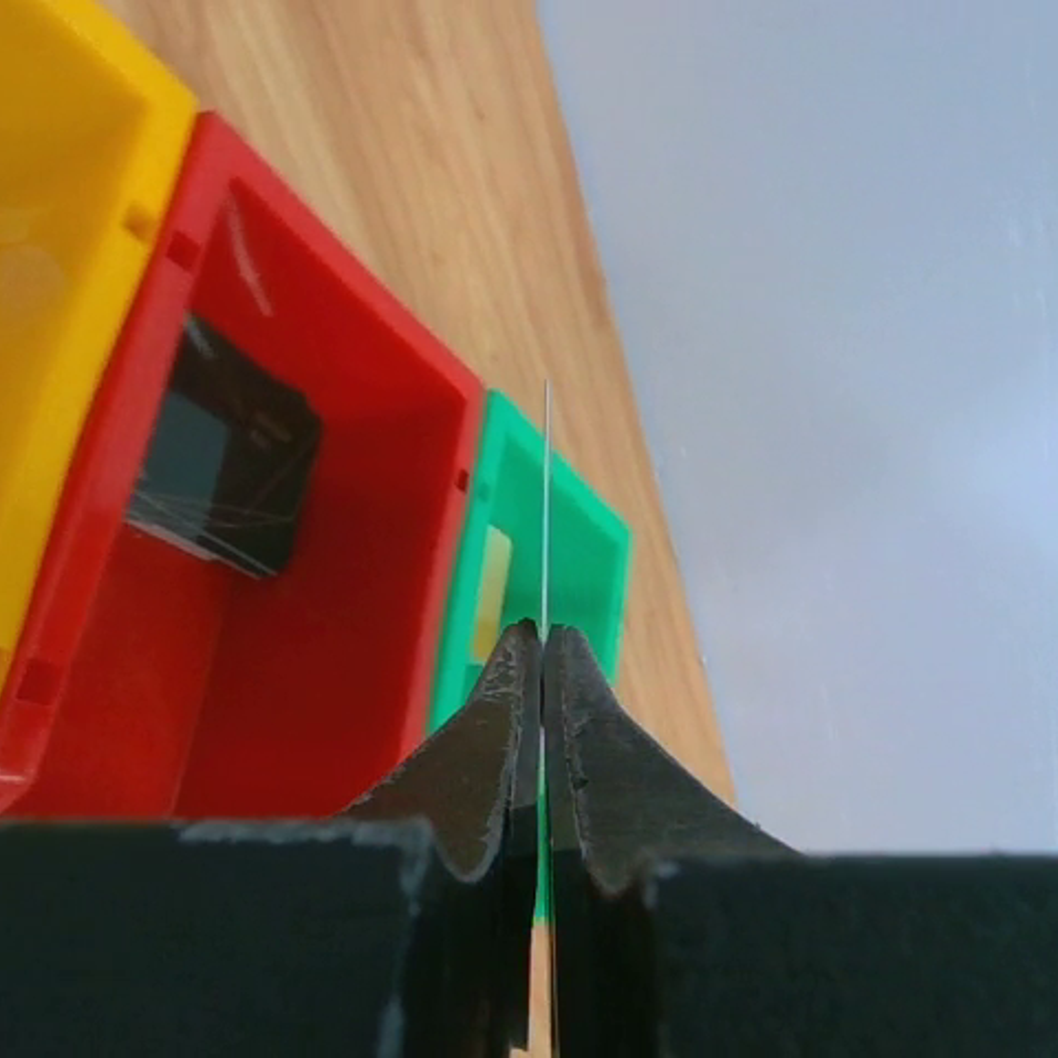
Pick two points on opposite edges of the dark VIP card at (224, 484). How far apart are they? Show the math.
Real span ≈ 5.7 cm
Opposite edges: (203, 555), (260, 369)
Apparent span = √((260 − 203)² + (555 − 369)²) = 195 px
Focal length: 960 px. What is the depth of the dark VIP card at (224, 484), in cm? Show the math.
Distance from the camera = focal length × real span ÷ apparent span = 960 × 5.7 ÷ 195 = 28.1 cm
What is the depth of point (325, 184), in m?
0.35
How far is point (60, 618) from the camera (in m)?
0.16
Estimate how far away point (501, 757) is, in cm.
9.3
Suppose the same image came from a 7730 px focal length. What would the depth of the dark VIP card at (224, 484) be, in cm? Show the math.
Distance from the camera = focal length × real span ÷ apparent span = 7730 × 5.7 ÷ 195 = 226.0 cm
